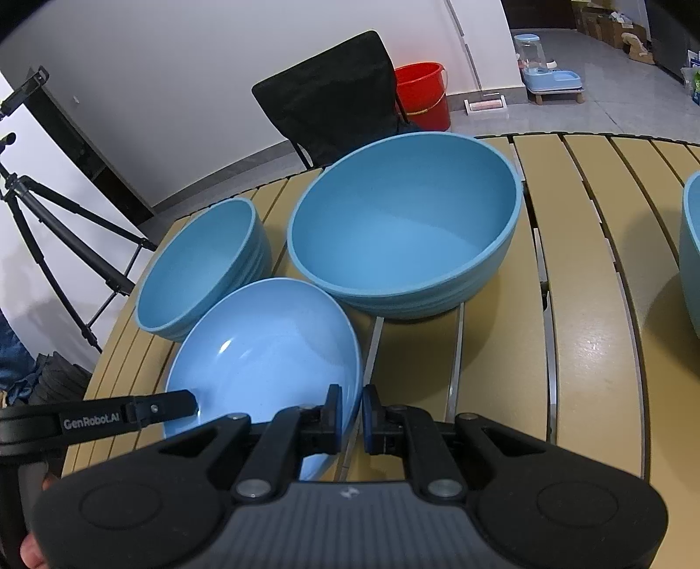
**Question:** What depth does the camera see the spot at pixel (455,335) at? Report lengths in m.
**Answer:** 0.196m

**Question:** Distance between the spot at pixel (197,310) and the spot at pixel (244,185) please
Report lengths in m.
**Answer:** 1.901m

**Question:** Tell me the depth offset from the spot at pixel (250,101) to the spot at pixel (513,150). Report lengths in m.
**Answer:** -1.203m

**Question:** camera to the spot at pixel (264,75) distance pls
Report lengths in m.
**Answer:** 1.320m

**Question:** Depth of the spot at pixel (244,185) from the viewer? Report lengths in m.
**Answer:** 1.826m

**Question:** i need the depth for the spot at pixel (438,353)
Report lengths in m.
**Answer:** 0.195m

